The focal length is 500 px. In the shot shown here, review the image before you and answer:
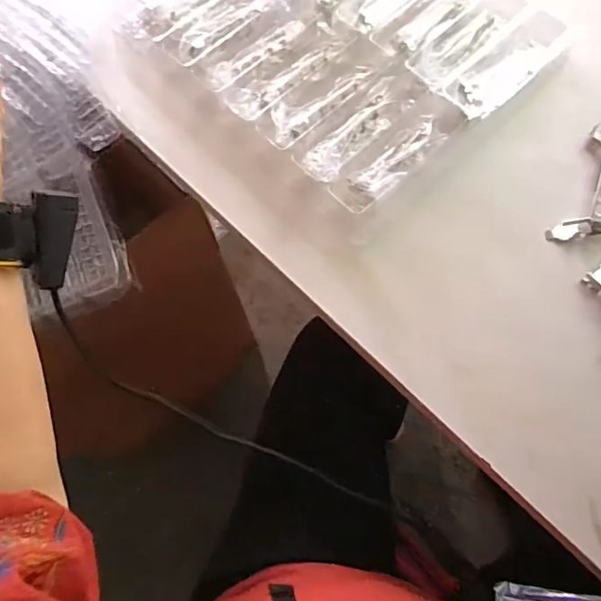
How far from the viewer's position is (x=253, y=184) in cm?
52.6

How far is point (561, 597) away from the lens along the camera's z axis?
0.348m

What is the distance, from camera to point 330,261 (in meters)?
0.494

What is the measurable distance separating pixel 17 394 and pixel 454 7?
0.579 m

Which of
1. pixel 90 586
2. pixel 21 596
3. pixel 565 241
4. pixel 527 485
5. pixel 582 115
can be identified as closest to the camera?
pixel 21 596

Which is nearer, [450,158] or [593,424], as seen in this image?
[593,424]

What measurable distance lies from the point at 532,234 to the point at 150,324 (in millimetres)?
509

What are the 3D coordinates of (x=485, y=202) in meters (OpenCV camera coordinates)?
(0.191, -0.101, 0.526)

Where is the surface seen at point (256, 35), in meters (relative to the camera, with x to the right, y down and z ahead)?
(-0.049, -0.296, 0.570)

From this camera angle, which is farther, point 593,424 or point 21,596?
point 593,424

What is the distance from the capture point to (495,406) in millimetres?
454

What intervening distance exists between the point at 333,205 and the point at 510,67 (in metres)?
0.245

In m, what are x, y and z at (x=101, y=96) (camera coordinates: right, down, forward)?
(-0.218, -0.224, 0.558)

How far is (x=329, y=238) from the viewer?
50.2 cm

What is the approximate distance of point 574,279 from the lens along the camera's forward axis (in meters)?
0.476

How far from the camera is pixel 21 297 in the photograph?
349 millimetres

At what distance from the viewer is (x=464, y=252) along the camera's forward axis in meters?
0.508

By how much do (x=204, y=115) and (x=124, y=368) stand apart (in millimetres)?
358

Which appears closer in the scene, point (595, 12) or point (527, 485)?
point (527, 485)

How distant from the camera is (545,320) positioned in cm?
47.3

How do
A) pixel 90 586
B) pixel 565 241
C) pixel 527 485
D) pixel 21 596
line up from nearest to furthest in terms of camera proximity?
1. pixel 21 596
2. pixel 90 586
3. pixel 527 485
4. pixel 565 241

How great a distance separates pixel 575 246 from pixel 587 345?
0.097m

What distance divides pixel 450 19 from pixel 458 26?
14mm
